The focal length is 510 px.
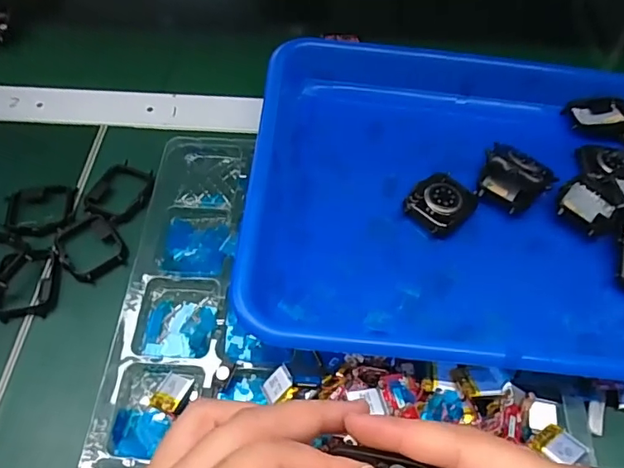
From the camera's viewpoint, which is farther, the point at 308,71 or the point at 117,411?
the point at 308,71

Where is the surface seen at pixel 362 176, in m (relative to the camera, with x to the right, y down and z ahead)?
(0.034, -0.039, 0.341)

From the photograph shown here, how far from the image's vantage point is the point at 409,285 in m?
0.297

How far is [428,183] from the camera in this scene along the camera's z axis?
32.6 centimetres

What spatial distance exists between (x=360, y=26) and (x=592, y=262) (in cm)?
96.5

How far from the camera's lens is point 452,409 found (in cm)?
25.0

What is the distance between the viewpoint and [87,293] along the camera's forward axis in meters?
0.317

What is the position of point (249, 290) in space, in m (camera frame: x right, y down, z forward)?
(-0.032, 0.029, 0.260)

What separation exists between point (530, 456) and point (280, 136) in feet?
0.821

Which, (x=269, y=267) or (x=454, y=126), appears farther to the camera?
(x=454, y=126)

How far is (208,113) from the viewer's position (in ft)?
1.427

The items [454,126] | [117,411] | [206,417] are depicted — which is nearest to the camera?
[206,417]

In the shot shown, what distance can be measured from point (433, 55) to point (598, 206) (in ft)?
0.532

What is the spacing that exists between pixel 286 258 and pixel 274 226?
0.072 ft

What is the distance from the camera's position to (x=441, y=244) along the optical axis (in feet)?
1.033

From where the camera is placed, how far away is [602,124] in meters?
0.383

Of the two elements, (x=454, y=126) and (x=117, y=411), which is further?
(x=454, y=126)

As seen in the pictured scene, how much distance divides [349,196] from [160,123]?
172 millimetres

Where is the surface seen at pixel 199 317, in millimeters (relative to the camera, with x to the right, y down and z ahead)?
(-68, 50, 306)

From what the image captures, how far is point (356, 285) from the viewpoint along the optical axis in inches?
11.56

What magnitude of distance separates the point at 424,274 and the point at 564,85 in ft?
0.689

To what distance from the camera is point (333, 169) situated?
0.341 metres

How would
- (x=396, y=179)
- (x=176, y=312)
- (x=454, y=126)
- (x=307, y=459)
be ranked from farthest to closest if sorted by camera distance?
1. (x=454, y=126)
2. (x=396, y=179)
3. (x=176, y=312)
4. (x=307, y=459)
